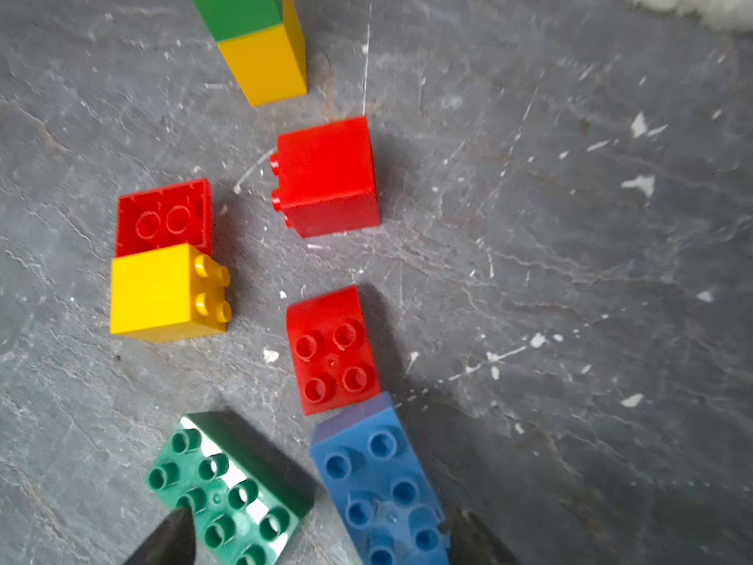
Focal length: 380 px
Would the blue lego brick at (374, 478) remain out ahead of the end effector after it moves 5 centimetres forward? No.
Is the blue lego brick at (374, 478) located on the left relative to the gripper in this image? No.
